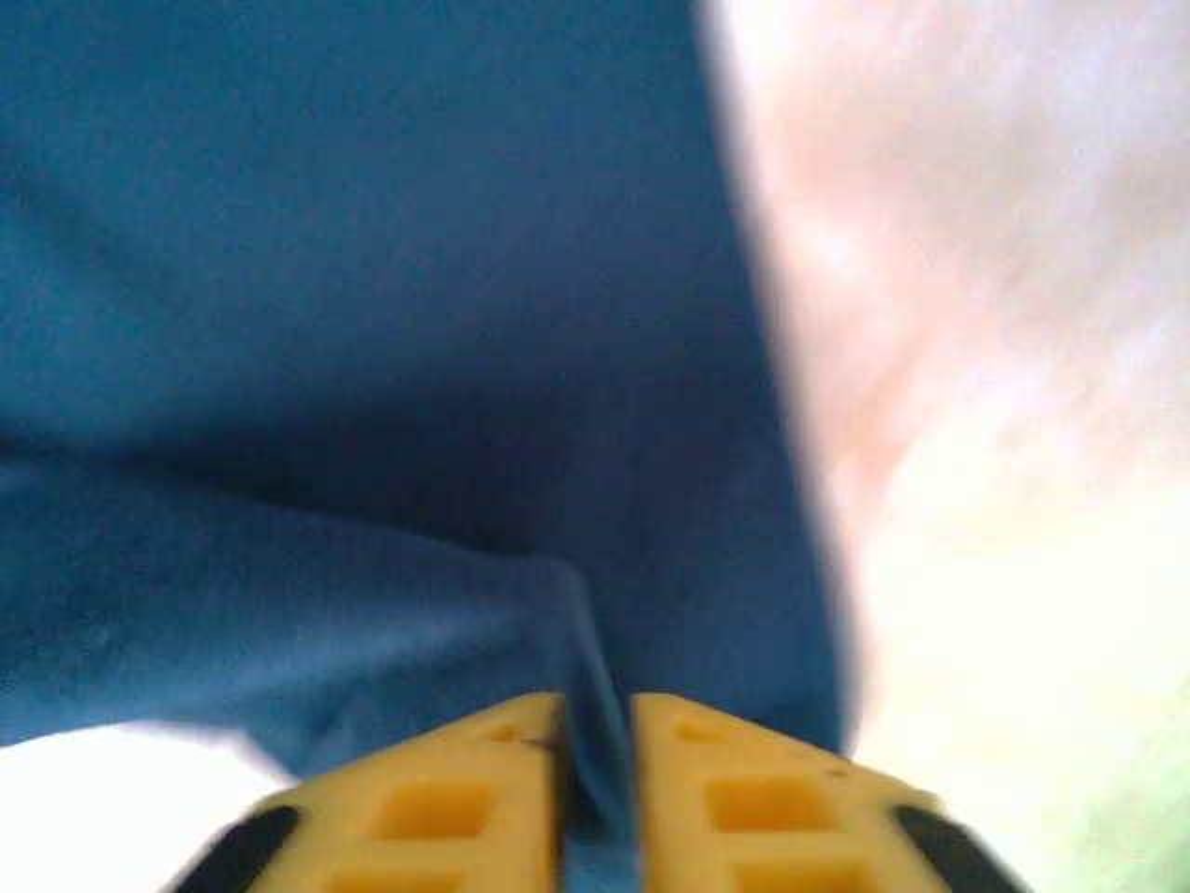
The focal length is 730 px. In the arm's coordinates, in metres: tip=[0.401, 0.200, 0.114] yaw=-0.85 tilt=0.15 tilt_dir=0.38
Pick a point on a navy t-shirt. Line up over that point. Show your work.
Navy t-shirt: pixel (372, 279)
Where the gripper would land: (577, 475)
Error right in the picture ≈ -0.046 m
Error up in the picture ≈ 0.049 m
Picture right, in the arm's axes = (cos(yaw), sin(yaw)) = (cos(-0.85), sin(-0.85)) = (0.660, -0.751)
Picture up, in the arm's axes = (-sin(yaw), cos(yaw)) = (0.751, 0.660)
Move = error right × picture right + error up × picture up = -0.046 × (0.660, -0.751) + 0.049 × (0.751, 0.660) = (0.006, 0.067) m
Goal = tip + move = (0.401, 0.200) + (0.006, 0.067) = (0.407, 0.267) m
Distance to move = √(0.006² + 0.067²) = 0.067 m
Lined up to begin with (within 0.02 m)? 0.067 ≥ 0.02, so no
